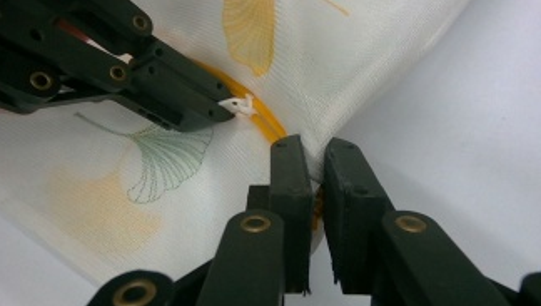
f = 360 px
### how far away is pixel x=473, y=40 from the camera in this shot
6.6 inches

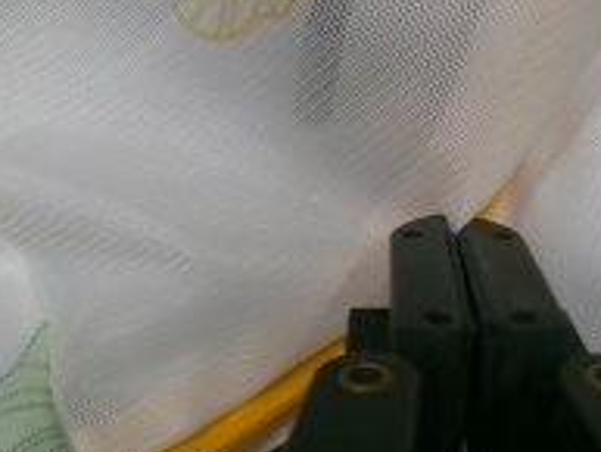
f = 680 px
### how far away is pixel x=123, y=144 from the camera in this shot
4.5 inches

